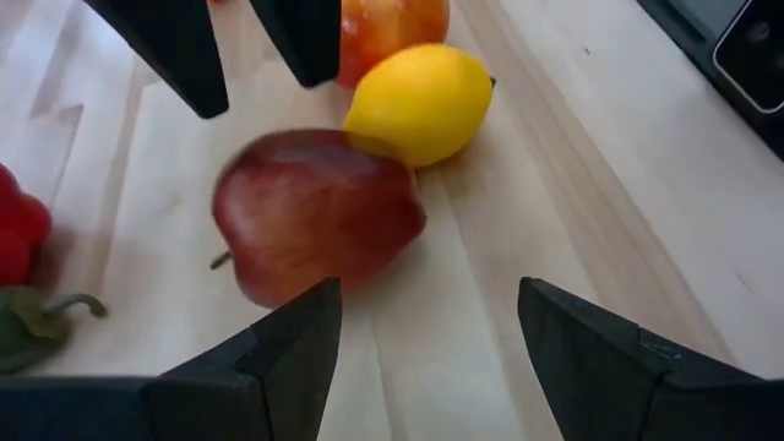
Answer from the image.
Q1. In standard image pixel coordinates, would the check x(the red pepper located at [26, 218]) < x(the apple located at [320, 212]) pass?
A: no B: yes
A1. B

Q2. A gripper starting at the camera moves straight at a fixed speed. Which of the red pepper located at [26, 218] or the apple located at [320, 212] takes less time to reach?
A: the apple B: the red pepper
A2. A

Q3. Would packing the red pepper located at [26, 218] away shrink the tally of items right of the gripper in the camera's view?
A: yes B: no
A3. B

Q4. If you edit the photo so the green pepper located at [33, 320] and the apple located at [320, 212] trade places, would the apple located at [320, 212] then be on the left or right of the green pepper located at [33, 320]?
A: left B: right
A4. A

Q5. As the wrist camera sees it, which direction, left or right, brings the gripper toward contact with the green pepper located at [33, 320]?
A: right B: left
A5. B

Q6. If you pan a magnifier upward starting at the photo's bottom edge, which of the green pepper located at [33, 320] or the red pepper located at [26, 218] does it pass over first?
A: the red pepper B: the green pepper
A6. B

